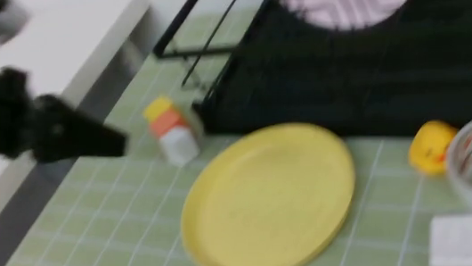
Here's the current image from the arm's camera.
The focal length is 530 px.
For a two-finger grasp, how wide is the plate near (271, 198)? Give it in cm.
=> 18.5 centimetres
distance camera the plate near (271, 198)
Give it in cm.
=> 52.7 centimetres
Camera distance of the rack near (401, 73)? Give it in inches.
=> 20.5 inches
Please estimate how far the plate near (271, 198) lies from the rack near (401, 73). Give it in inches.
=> 6.9 inches
